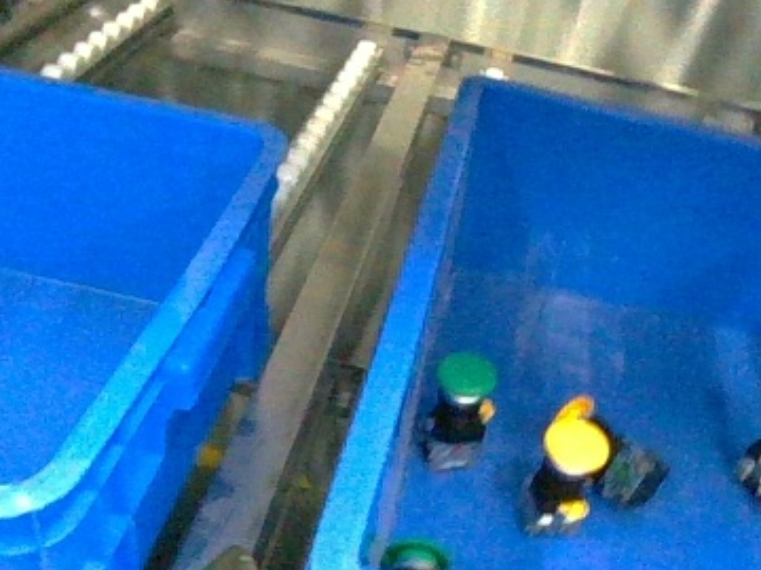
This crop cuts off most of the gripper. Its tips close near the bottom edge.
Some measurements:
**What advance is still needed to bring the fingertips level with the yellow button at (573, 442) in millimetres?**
345

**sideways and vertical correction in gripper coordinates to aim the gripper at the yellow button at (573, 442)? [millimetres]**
76 to the right, 212 down

